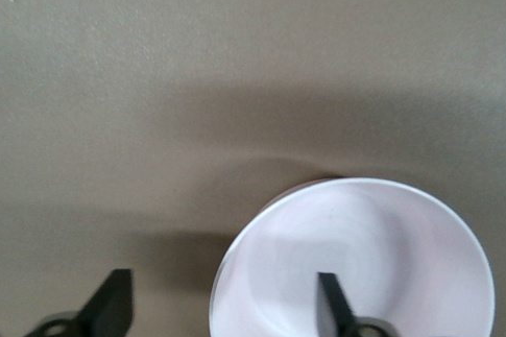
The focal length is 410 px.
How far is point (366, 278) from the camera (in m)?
0.215
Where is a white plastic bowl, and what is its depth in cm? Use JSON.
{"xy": [409, 265], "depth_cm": 21.0}
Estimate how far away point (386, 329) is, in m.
0.116
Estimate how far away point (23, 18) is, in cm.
18.9
